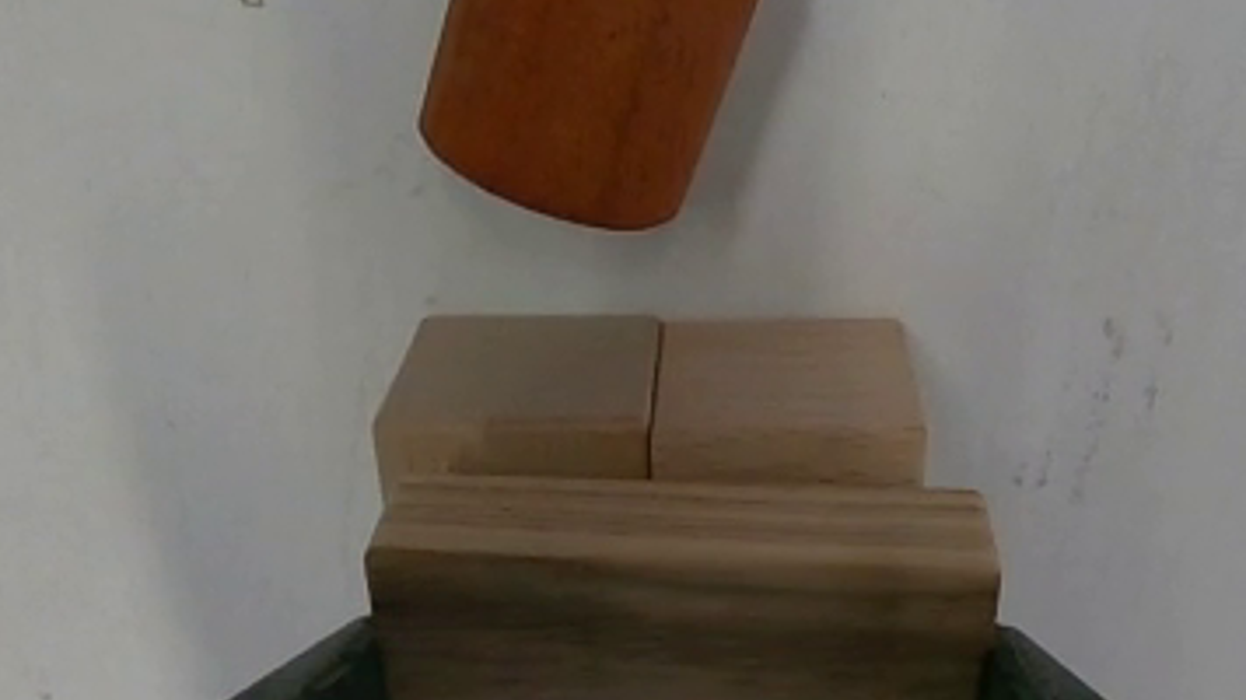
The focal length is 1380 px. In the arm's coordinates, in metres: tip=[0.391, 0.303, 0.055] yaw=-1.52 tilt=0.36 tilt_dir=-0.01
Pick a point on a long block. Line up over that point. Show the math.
Long block: pixel (680, 638)
Where the gripper would land: (686, 649)
Error right in the image ≈ 0.001 m
Error up in the image ≈ 0.011 m
Image right, in the arm's axes = (cos(yaw), sin(yaw)) = (cos(-1.52), sin(-1.52)) = (0.051, -0.999)
Image up, in the arm's axes = (-sin(yaw), cos(yaw)) = (0.999, 0.051)
Move = error right · image right + error up · image up = 0.001 · (0.051, -0.999) + 0.011 · (0.999, 0.051) = (0.011, 0.000) m
New position = tip + move = (0.391, 0.303) + (0.011, 0.000) = (0.402, 0.303) m
Distance to move = √(0.011² + 0.000²) = 0.011 m
Lined up already (within 0.02 m)? 0.011 < 0.02, so yes
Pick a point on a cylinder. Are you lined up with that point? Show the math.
Cylinder: pixel (596, 33)
Where the gripper would land: (686, 649)
Error right in the image ≈ -0.007 m
Error up in the image ≈ 0.062 m
Image right, in the arm's axes = (cos(yaw), sin(yaw)) = (cos(-1.52), sin(-1.52)) = (0.051, -0.999)
Image up, in the arm's axes = (-sin(yaw), cos(yaw)) = (0.999, 0.051)
Move = error right · image right + error up · image up = -0.007 · (0.051, -0.999) + 0.062 · (0.999, 0.051) = (0.062, 0.010) m
New position = tip + move = (0.391, 0.303) + (0.062, 0.010) = (0.453, 0.313) m
Distance to move = √(0.062² + 0.010²) = 0.063 m
Lined up (within 0.02 m)? 0.063 ≥ 0.02, so no
